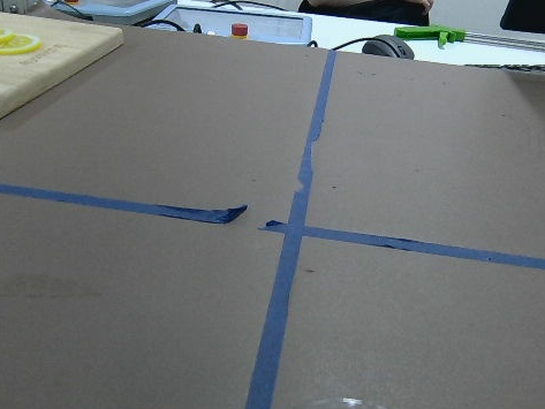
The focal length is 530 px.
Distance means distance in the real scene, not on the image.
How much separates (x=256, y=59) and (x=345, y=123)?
0.614 ft

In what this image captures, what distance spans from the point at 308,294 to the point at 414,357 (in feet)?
0.197

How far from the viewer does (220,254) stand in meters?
0.290

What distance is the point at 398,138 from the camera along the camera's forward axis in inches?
17.54

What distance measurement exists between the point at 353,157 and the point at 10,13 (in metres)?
0.488

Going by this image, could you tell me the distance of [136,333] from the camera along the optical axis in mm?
236

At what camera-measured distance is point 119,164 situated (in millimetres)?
368

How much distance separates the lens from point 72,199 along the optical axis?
32.5 centimetres

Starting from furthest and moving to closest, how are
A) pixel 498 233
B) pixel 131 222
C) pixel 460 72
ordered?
pixel 460 72, pixel 498 233, pixel 131 222

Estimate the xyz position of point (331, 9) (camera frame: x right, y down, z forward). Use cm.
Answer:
(17.8, -58.9, 162.2)

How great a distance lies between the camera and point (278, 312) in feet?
0.833

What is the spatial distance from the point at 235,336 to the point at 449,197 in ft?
0.650

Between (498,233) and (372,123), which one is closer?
(498,233)

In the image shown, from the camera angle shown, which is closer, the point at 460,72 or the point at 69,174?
the point at 69,174

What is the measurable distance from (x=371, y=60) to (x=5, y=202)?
454mm

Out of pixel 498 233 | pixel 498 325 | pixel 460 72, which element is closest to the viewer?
pixel 498 325

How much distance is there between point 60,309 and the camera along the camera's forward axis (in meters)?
0.246

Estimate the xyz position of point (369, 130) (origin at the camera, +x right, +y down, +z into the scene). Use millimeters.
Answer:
(83, -63, 455)

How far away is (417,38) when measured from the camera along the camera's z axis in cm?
115.8

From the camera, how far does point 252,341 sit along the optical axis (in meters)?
0.237

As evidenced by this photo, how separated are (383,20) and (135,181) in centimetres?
144.3

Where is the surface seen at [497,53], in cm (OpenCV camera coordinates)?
(46.7, -31.4, 110.6)
